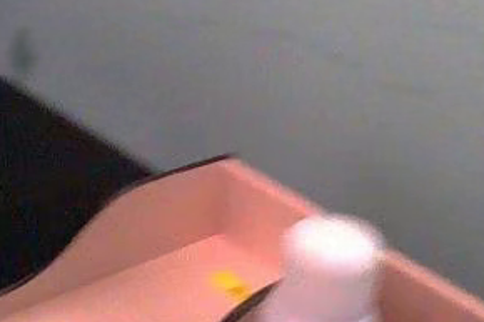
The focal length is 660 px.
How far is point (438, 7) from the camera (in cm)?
40.3
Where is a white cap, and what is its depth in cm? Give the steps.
Position in the image: (334, 252)
Edge pixels: (326, 319), (336, 216)
Span in the image = sqrt((336 - 326)^2 + (319 - 216)^2) = 103 px
Actual span: about 3.8 cm
Depth = focal length * actual span / span in the image = 660 * 3.8 / 103 = 24.3 cm
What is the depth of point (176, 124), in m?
0.645
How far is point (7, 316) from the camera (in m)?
0.352
